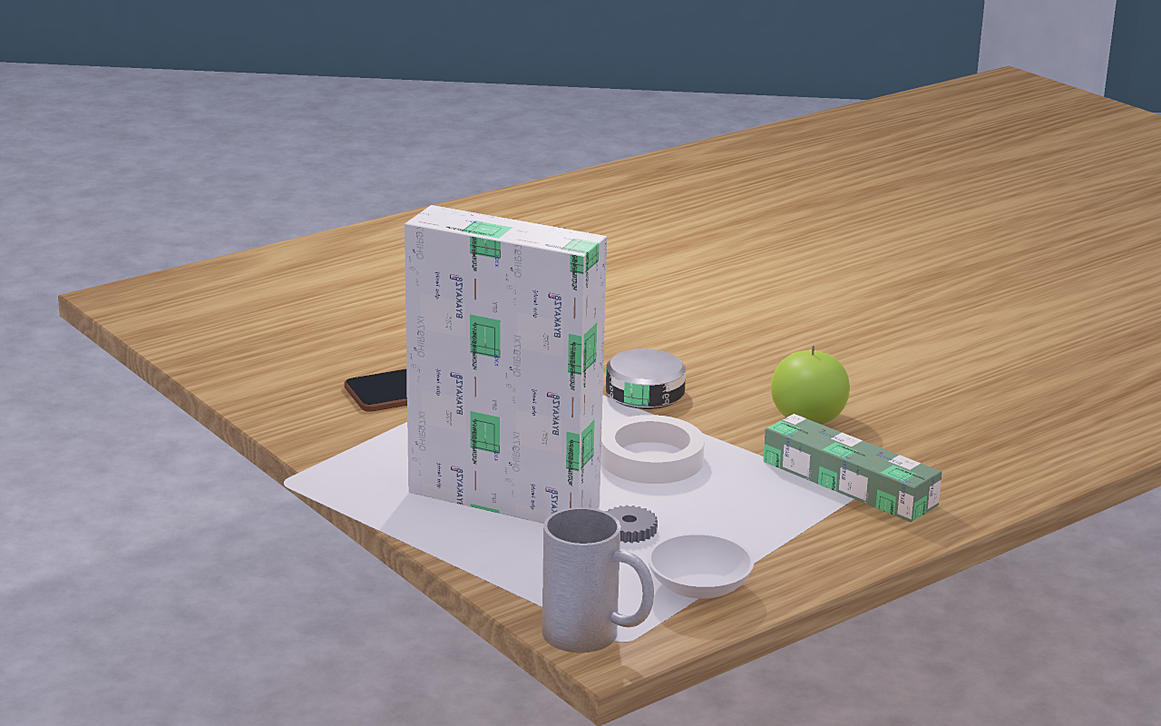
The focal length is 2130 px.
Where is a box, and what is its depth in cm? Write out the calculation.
Pixel: (504, 362)
Edges: (498, 512), (506, 218)
Span in the image = sqrt((506 - 498)**2 + (512 - 218)**2) = 294 px
Physical span ~ 28.8 cm
Depth = focal length * physical span / span in the image = 2130 * 28.8 / 294 = 208.7 cm
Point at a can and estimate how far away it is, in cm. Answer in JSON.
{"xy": [645, 378], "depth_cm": 224.1}
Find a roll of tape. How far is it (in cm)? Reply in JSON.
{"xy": [652, 465], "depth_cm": 209.5}
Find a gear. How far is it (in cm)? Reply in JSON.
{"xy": [635, 523], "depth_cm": 200.8}
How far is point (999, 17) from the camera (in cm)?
509.2
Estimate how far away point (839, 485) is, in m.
2.091
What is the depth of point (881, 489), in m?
2.056
